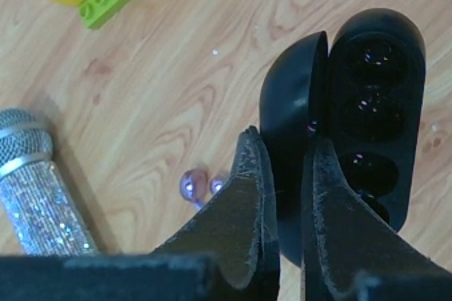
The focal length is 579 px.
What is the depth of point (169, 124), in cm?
35.0
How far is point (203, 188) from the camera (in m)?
0.333
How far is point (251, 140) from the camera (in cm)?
13.4
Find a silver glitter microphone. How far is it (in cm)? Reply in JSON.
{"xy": [23, 183], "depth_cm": 36.2}
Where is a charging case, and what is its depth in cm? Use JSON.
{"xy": [376, 96], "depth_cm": 14.4}
